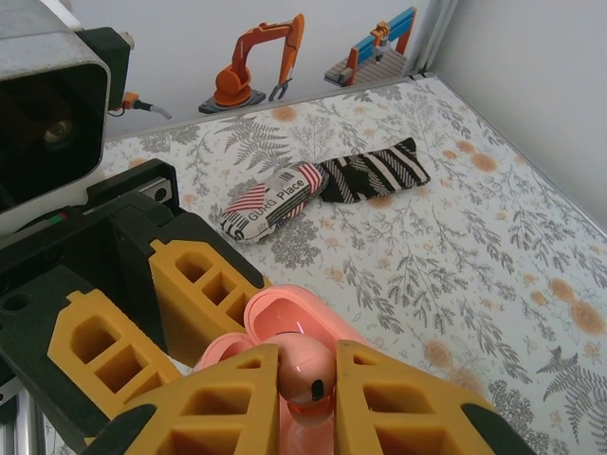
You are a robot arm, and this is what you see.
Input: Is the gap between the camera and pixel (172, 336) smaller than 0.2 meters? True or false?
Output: True
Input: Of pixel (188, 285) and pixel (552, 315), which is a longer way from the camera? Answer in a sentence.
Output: Between pixel (188, 285) and pixel (552, 315), the greater distance from the camera belongs to pixel (552, 315).
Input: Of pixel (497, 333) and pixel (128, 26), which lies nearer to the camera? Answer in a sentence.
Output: Between pixel (497, 333) and pixel (128, 26), the one closer to the camera is pixel (497, 333).
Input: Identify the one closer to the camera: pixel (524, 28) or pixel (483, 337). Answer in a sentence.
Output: In the depth comparison of pixel (524, 28) and pixel (483, 337), the closer one is pixel (483, 337).
